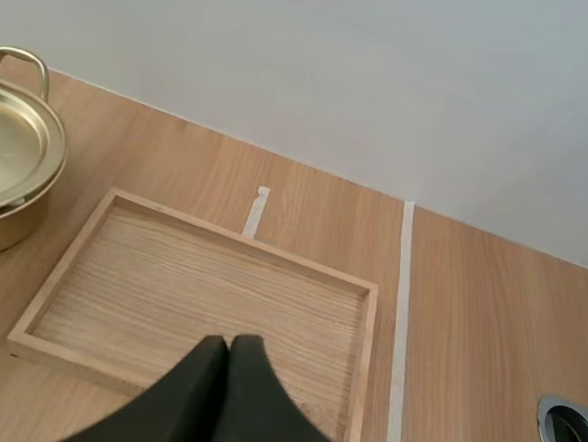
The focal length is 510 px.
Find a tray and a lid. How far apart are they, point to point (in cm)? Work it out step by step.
Tray: pixel (151, 280), depth ≈ 42.2 cm
Lid: pixel (13, 151), depth ≈ 38.9 cm
Offset in the image plane ≈ 14.3 cm
Depth offset = 42.2 − 38.9 = 3.3 cm
Straight-line distance = √(offset in the image plane² + depth offset²) = √(14.3² + 3.3²) = 14.7 cm
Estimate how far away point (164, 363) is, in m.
0.381
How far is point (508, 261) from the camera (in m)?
0.572
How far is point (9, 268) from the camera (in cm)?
40.2
